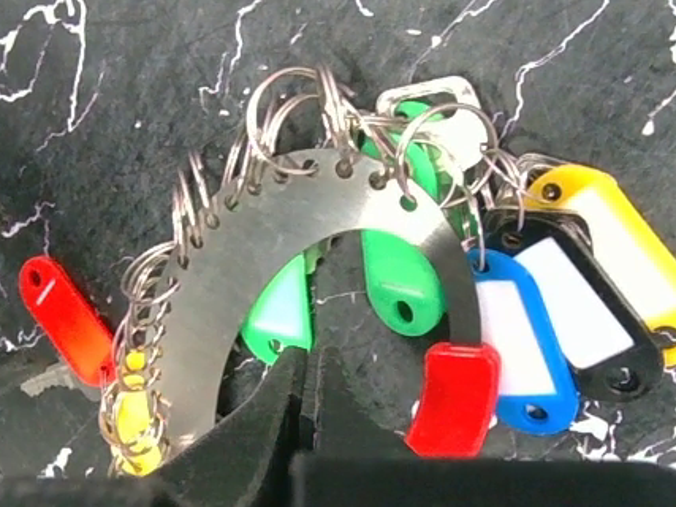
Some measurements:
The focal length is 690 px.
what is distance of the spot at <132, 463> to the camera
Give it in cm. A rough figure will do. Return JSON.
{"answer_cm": 22}
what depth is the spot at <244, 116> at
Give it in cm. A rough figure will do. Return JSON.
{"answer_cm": 18}
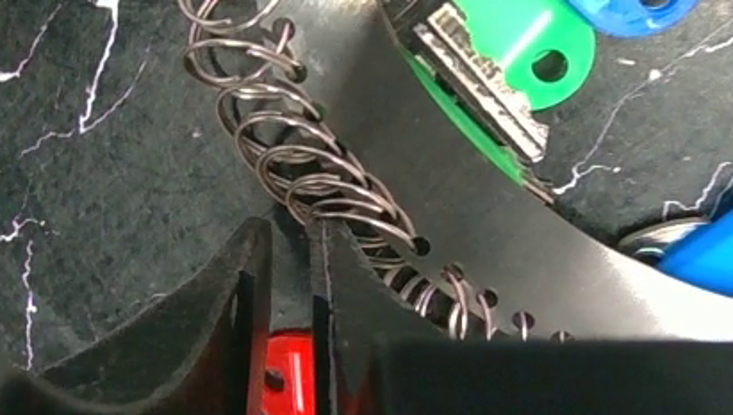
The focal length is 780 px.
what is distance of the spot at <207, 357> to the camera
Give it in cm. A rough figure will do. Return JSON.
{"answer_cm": 8}
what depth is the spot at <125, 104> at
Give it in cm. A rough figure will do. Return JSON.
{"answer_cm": 16}
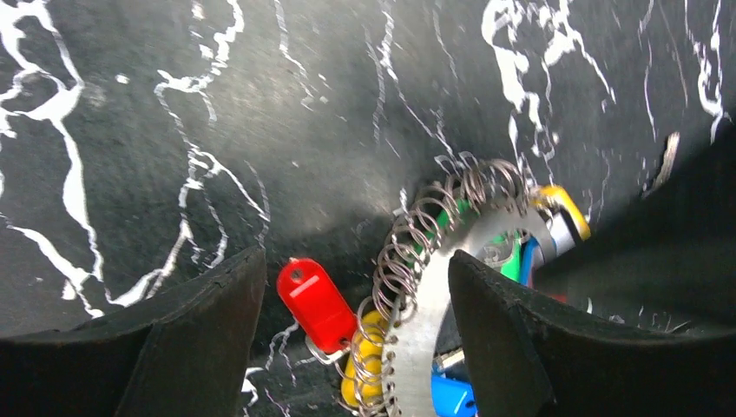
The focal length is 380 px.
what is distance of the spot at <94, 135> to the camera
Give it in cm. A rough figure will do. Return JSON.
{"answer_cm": 14}
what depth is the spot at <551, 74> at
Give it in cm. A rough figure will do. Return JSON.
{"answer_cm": 19}
